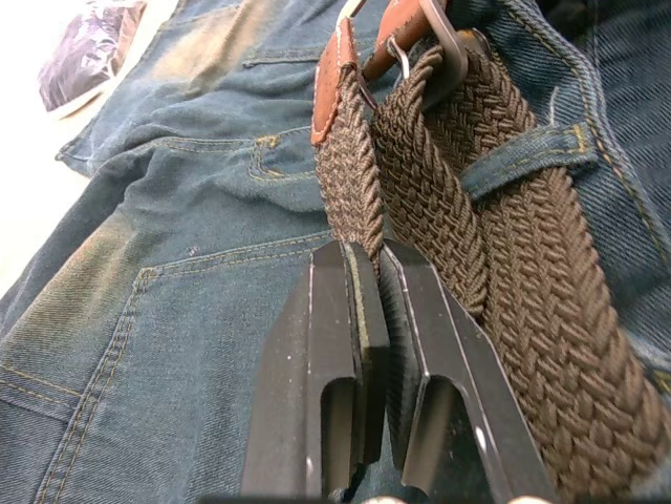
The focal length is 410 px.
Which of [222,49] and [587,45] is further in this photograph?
[222,49]

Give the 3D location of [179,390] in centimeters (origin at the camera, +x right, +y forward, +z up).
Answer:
(-7.9, 20.7, -6.9)

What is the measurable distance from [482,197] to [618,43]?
0.092 meters

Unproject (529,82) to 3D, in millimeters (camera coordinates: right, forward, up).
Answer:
(62, 130, 54)

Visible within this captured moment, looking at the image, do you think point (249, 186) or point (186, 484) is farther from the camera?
point (249, 186)

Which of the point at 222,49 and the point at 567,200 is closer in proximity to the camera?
the point at 567,200

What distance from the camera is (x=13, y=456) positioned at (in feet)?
0.671

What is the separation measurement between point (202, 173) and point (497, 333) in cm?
23.1

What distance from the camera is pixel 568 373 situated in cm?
8.0

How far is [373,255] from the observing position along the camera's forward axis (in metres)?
0.088

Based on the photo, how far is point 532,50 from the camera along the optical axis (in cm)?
13.0

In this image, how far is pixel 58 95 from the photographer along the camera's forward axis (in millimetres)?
556

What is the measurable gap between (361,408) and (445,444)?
14 mm

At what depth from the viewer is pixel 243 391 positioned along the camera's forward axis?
0.617ft

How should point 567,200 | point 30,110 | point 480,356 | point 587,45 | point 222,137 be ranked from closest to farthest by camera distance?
1. point 480,356
2. point 567,200
3. point 587,45
4. point 222,137
5. point 30,110

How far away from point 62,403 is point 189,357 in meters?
0.072

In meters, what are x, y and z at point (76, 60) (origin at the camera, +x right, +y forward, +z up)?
(-0.356, 0.556, 0.263)

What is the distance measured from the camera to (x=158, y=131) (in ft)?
0.998

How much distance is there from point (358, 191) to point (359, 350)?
0.048 meters

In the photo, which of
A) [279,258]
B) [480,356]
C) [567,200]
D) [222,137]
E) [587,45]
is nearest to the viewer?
[480,356]

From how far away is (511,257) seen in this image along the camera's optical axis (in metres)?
0.104

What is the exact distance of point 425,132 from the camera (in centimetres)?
11.6

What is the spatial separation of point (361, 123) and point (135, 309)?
0.195 m
